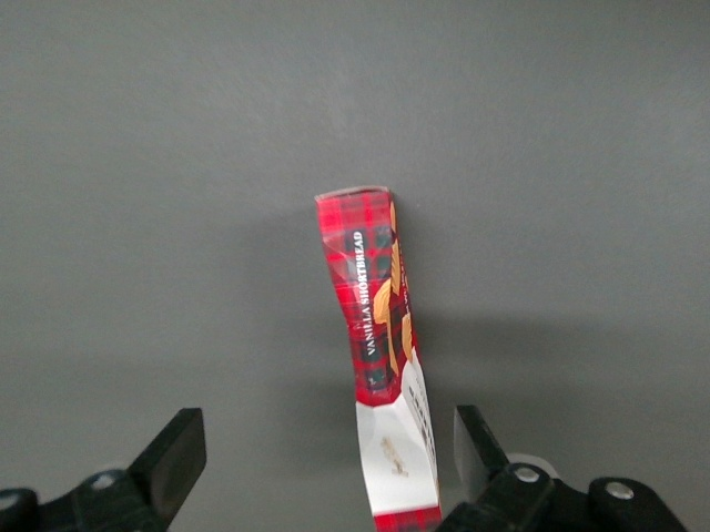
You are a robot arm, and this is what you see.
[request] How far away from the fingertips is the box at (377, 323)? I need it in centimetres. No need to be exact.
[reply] I estimate 10 cm.
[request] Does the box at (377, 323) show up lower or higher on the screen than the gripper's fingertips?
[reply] The box at (377, 323) is higher in the photo.
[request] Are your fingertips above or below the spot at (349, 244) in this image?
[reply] The fingertips appear below the spot at (349, 244) in the image.
